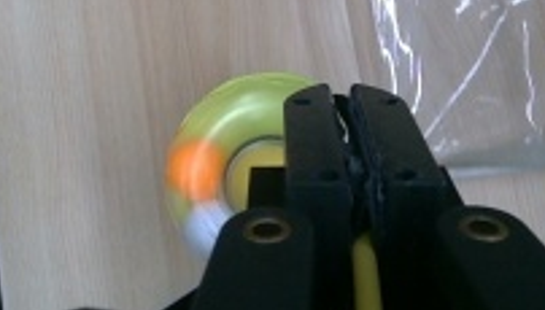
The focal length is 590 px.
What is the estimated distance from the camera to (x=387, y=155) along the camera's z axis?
0.286 ft

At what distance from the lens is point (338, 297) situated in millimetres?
84

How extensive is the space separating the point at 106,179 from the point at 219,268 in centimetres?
26.0

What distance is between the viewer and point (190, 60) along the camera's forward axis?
0.323 metres

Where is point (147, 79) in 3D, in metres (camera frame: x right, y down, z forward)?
(-0.068, -0.041, 0.319)

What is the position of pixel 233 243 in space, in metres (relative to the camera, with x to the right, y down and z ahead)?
(-0.005, 0.010, 0.071)

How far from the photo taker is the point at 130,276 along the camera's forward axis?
31.6cm

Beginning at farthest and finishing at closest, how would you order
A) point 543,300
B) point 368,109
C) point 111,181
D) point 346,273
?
point 111,181, point 368,109, point 346,273, point 543,300

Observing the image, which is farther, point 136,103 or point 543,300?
point 136,103

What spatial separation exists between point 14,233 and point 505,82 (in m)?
0.289

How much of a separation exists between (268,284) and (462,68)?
0.313 metres

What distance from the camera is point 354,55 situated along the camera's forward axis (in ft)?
1.110

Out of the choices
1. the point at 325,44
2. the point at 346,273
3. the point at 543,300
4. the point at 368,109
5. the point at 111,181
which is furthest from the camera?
the point at 325,44

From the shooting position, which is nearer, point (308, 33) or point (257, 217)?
point (257, 217)

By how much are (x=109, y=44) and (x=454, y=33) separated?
0.663ft

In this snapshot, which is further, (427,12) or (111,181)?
(427,12)

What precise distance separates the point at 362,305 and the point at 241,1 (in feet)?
0.900

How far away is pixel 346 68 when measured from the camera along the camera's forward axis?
1.108 ft

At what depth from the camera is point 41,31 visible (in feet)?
1.019

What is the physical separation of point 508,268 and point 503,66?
0.316 m

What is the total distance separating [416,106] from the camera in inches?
13.49

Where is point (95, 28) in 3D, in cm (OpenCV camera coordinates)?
(-9.5, -6.9, 31.5)

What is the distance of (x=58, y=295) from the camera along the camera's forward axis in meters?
0.310
